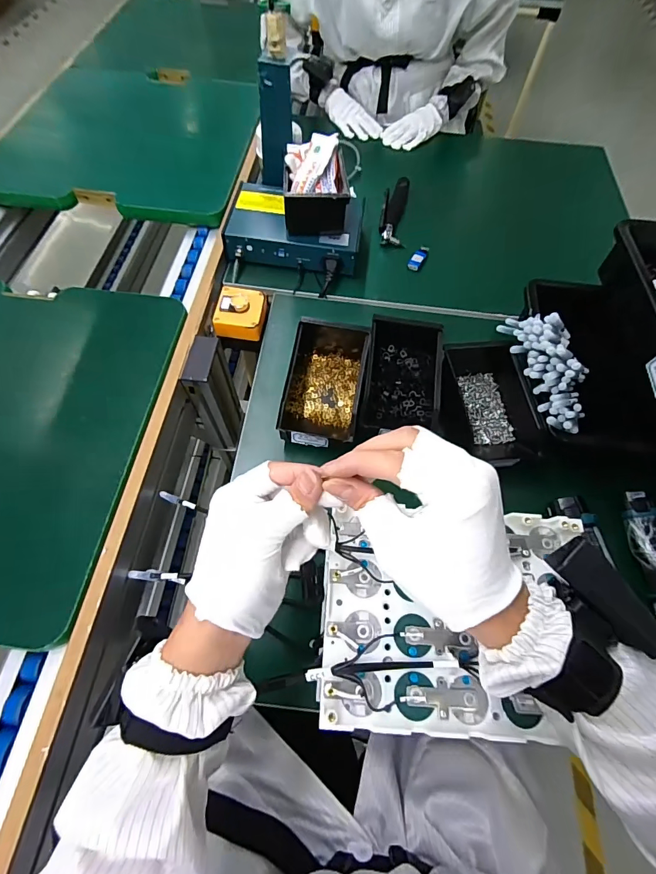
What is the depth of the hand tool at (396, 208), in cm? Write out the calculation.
Edges: (401, 177), (392, 247)
Physical size across the view ≈ 14.1 cm
Size in the image = √((401 − 392)² + (247 − 177)²) = 71 px
Focal length ≈ 400 px
Depth = focal length × physical size / size in the image = 400 × 14.1 / 71 = 79.4 cm
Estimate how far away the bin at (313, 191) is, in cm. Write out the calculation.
Edges: (317, 133), (316, 236)
Physical size across the view ≈ 17.6 cm
Size in the image = √((317 − 316)² + (236 − 133)²) = 103 px
Depth = focal length × physical size / size in the image = 400 × 17.6 / 103 = 68.3 cm
